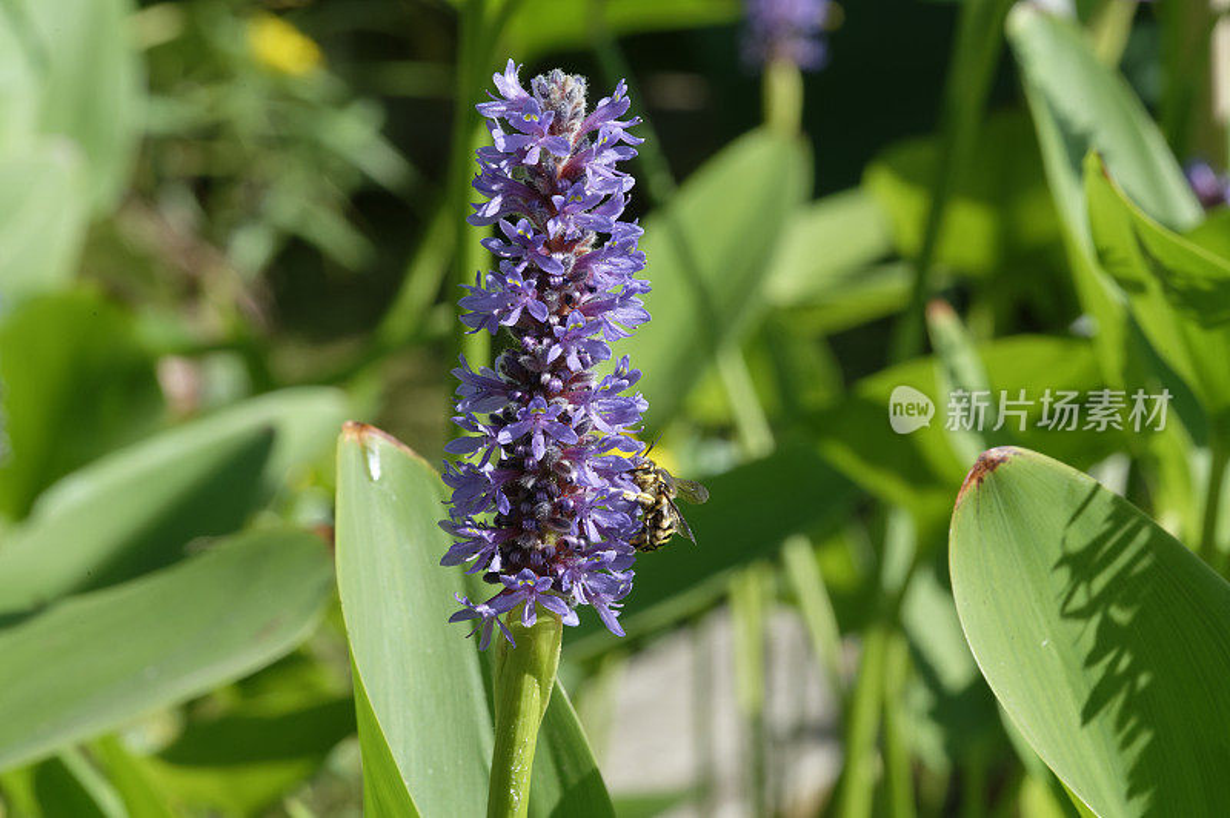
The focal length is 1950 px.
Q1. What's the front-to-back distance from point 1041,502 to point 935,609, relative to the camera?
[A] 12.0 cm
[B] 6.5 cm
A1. [A]

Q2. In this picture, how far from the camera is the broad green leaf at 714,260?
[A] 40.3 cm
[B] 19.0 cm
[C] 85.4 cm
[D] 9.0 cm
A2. [A]

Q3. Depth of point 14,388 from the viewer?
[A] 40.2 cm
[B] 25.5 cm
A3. [A]

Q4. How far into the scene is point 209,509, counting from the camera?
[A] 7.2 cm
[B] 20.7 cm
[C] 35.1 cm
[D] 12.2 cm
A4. [C]

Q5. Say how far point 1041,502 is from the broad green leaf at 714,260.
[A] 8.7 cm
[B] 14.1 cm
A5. [B]

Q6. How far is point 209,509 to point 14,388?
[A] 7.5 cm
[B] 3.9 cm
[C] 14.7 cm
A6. [A]

